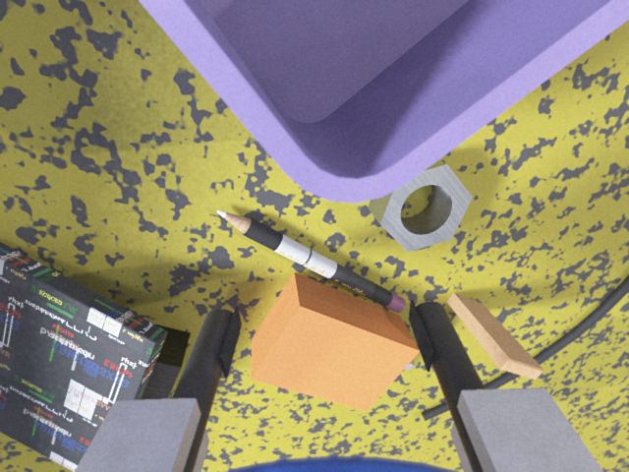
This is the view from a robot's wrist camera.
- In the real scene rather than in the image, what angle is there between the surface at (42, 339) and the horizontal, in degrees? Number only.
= 20
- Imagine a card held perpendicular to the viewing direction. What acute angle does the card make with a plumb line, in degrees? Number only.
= 62
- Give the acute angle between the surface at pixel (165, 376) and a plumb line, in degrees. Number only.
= 90
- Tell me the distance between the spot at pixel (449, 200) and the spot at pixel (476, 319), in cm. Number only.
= 7.3
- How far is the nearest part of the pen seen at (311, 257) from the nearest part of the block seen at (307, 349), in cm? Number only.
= 0.4
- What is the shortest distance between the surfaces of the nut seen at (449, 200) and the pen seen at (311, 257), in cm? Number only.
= 2.9
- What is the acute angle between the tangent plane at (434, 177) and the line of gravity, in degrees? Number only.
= 90
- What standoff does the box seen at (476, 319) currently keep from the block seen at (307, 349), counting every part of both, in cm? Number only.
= 3.0
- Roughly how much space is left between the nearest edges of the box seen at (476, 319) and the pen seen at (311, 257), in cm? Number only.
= 3.0
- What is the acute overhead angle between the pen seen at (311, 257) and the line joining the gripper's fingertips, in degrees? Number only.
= 37
